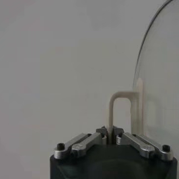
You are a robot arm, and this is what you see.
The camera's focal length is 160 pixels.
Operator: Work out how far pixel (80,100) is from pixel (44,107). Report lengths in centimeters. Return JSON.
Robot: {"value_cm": 13.5}
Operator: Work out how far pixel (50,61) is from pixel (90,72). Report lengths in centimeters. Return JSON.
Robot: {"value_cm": 15.7}
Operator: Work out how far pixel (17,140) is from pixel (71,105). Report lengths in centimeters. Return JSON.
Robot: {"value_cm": 24.1}
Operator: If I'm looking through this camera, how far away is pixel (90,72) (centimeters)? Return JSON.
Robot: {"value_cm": 59.0}
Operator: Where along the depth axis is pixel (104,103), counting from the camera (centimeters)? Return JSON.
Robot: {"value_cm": 57.3}
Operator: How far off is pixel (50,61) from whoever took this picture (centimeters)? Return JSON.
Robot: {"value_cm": 61.6}
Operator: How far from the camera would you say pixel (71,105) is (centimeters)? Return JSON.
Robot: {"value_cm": 59.1}
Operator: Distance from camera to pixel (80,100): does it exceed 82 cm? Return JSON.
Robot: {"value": false}
